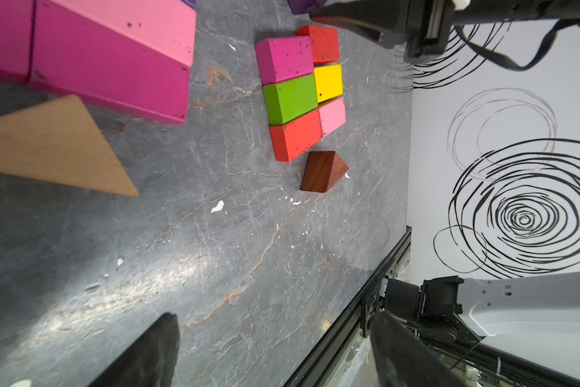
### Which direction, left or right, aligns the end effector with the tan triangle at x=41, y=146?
Left.

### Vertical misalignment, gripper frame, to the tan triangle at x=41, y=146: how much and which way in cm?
6.3 cm up.

